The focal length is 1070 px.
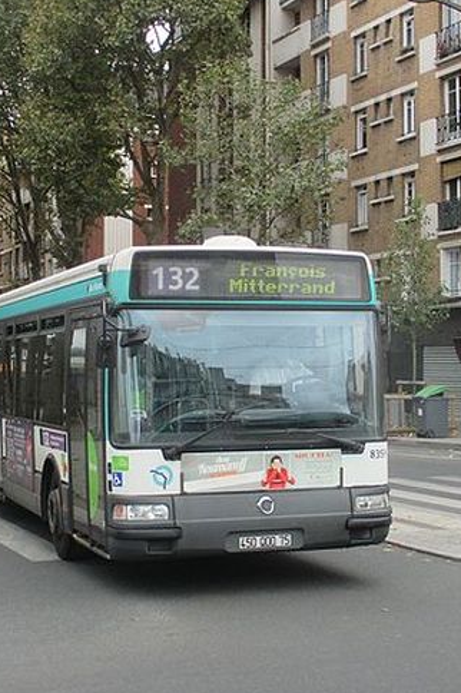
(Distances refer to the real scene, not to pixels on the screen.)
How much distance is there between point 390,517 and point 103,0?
2690 centimetres

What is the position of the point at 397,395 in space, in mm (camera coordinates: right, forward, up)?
(4570, 29302, -1353)

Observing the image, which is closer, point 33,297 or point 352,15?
point 33,297

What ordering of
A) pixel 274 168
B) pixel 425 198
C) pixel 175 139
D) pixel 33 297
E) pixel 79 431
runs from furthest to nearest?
pixel 175 139, pixel 425 198, pixel 274 168, pixel 33 297, pixel 79 431

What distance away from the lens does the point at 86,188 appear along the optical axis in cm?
3518

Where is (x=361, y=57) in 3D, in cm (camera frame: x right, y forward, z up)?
(489, 3987, 1078)

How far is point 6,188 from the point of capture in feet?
146

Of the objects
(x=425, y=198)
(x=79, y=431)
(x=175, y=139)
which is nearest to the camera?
(x=79, y=431)

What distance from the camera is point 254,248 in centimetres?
854

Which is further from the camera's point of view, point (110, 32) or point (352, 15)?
point (352, 15)

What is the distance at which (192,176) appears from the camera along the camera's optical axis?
5107 cm

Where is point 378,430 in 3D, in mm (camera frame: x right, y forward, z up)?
(1170, 8445, -661)

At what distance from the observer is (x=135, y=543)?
7.82 metres

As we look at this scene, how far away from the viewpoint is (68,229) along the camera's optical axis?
40389 millimetres

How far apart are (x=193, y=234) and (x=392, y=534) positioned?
19989mm

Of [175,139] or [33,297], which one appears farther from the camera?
[175,139]

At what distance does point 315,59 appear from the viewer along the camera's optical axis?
42692 mm

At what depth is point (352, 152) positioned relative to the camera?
131 feet

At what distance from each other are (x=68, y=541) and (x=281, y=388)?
2.76 metres

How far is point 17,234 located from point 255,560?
3636 centimetres

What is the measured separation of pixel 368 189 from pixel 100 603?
108ft

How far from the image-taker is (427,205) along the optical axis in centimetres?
3551

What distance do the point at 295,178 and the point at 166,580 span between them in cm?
2175
